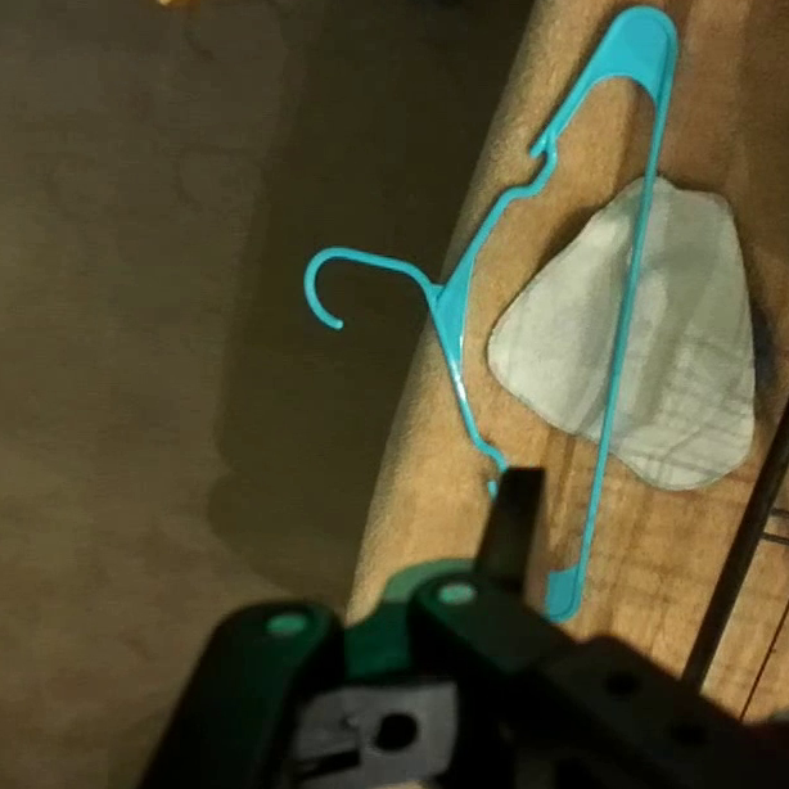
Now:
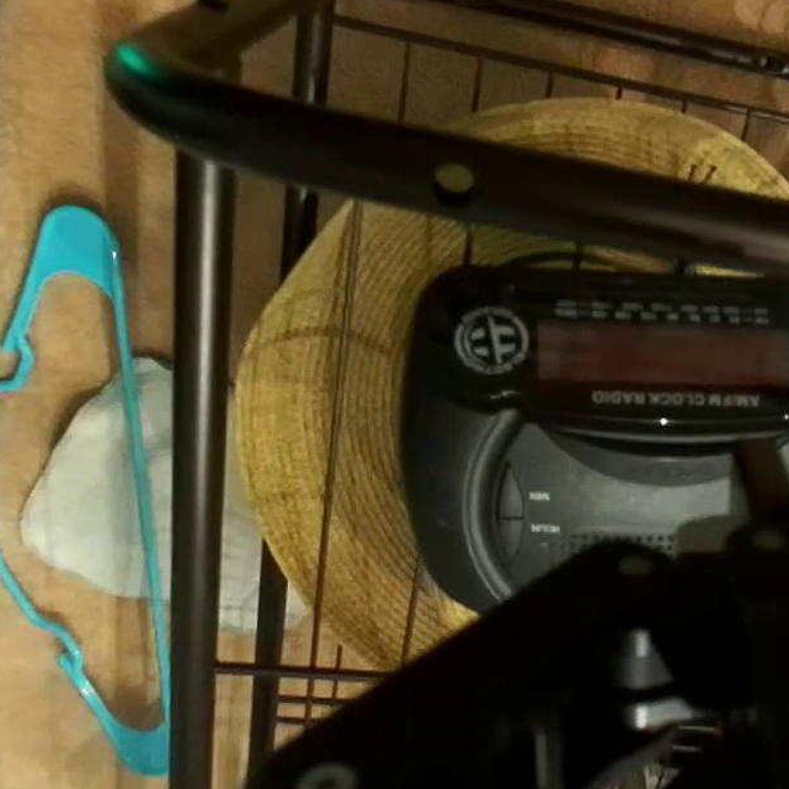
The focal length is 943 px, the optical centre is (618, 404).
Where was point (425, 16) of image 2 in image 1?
out of view
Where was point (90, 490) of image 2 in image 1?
[566, 310]
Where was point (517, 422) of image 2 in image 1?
out of view
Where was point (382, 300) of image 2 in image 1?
out of view
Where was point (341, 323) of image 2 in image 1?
out of view
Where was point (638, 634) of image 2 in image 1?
on the gripper
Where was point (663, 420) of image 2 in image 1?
out of view
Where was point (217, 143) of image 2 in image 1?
out of view
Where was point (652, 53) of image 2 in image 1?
out of view
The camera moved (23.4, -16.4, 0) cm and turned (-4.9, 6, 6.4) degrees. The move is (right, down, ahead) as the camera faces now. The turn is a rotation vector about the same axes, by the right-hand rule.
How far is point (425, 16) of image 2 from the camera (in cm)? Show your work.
Match in image 1: out of view, so can't triangulate
Depth by eye ≈ 51.9 cm
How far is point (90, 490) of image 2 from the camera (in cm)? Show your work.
Match in image 1: (566, 310)
Lens distortion: small
With the camera's turn undone = (566, 310) rotated by (4.9, -6, -6.4) degrees = (450, 238)
Disparity in x = 450 - 90 = 360 px
Pixels from centre = 450 - 618 = -168 px
Depth = (focal length * move right - pixels from centre * move ahead) / disparity = (943 * 23.4 - (-168) * 0) / 360 = (22066.2 - 0) / 360 = 22066.2 / 360 = 61.3 cm
